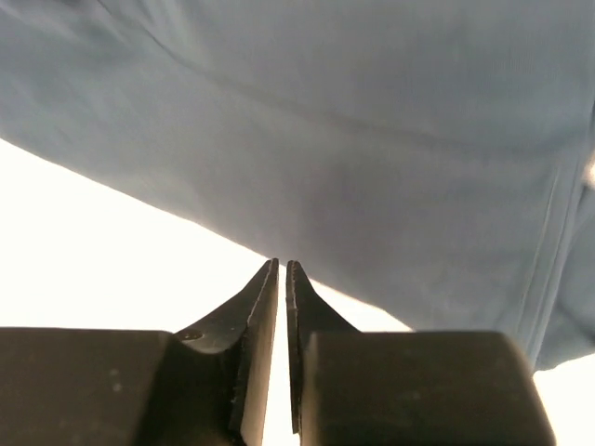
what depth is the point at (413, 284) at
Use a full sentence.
The point at (413, 284) has a depth from the camera of 8in.

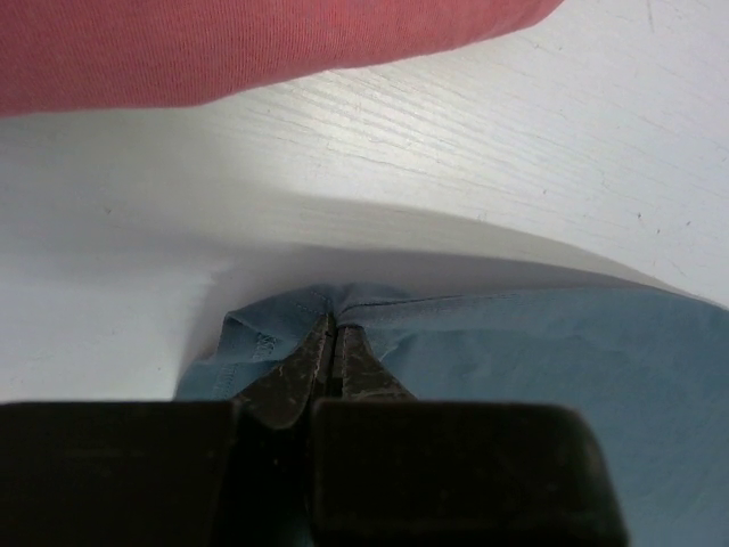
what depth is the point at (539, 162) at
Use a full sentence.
The point at (539, 162) has a depth from the camera of 8in.

